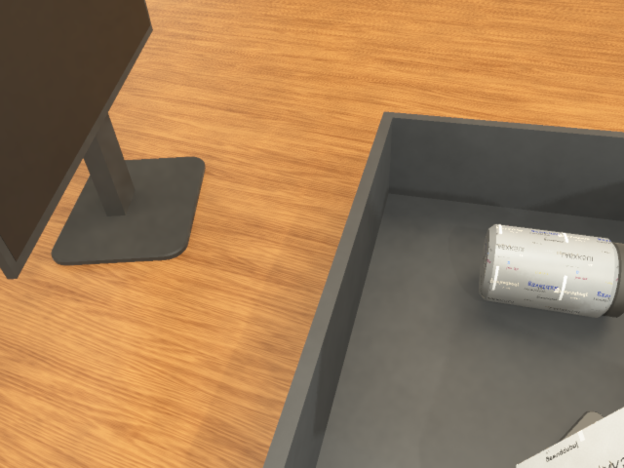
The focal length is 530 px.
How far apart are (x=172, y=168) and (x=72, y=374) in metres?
0.35

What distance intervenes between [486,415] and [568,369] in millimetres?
101

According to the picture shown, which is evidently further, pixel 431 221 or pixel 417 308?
pixel 431 221

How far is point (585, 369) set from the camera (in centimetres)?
50.1

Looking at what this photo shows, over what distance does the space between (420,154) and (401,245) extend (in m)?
0.12

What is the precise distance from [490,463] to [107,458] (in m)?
0.33

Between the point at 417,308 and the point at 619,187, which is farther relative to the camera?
the point at 619,187

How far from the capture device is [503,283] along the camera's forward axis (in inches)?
20.43

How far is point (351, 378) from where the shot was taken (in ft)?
1.67

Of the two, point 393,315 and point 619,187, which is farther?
point 619,187

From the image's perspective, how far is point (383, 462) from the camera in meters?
0.45

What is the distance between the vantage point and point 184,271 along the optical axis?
0.64m

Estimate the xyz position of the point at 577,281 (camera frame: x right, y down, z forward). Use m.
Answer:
(0.255, 0.045, 0.500)

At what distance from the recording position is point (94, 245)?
665mm

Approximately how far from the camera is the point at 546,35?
1.10 metres

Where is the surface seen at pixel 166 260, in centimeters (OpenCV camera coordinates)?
(-17.9, 3.3, 65.1)

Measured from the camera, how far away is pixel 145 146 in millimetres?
853
